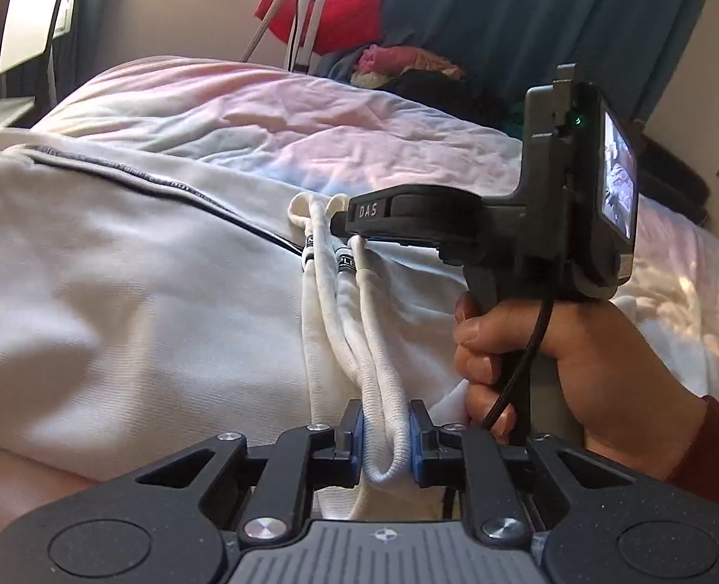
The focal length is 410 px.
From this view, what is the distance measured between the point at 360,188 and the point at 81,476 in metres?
0.333

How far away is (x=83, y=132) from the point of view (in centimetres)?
32.0

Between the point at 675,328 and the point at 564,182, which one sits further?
the point at 675,328

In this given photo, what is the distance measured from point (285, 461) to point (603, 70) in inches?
83.02

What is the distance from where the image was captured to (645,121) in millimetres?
1629

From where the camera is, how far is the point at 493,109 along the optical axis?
3.827ft

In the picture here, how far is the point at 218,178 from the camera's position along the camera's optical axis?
287 millimetres

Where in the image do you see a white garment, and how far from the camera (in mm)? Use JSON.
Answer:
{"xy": [111, 271], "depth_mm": 170}

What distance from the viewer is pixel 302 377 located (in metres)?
0.172

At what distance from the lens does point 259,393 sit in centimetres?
16.4

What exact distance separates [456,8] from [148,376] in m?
1.697

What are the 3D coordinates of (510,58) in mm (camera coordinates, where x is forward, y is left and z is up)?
(1442, -620, 1011)

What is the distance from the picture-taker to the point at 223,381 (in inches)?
6.32

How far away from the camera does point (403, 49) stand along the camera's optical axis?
1273mm

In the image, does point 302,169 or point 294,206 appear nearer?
point 294,206

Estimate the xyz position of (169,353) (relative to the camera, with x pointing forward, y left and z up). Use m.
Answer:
(0.158, 0.081, -0.025)

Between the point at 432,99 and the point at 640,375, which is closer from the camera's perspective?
the point at 640,375

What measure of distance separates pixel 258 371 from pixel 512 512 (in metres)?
0.131
